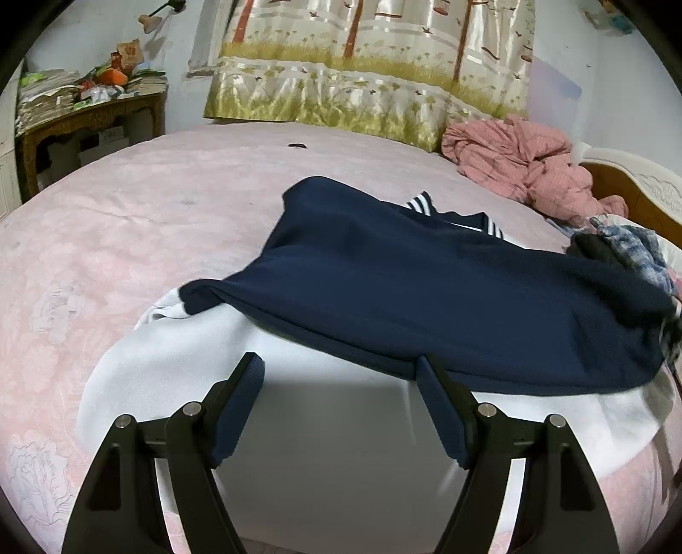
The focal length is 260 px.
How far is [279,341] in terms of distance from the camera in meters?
0.12

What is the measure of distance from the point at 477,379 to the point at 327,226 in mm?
155

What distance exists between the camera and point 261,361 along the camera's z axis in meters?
0.11

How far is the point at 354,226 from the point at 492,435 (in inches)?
7.24

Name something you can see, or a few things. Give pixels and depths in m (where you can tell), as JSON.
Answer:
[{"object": "printed curtain", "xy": [367, 64], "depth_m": 0.853}, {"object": "cluttered table", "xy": [90, 115]}]

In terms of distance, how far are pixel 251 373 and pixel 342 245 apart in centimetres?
12.5

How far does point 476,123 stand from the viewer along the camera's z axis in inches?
33.26

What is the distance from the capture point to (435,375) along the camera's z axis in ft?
0.31

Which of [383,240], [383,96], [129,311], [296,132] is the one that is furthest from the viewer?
[383,96]

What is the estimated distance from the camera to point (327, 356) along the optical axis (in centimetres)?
12.2

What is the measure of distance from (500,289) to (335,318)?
0.16 metres

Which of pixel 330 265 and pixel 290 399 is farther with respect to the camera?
pixel 330 265

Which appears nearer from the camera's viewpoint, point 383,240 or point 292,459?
point 292,459

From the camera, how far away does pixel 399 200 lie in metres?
0.42

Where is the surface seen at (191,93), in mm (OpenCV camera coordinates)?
(-821, -1063, 964)

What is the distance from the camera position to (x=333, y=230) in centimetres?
20.5

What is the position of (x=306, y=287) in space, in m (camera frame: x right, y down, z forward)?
(-0.019, 0.000, 0.144)

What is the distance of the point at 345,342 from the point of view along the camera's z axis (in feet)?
0.40
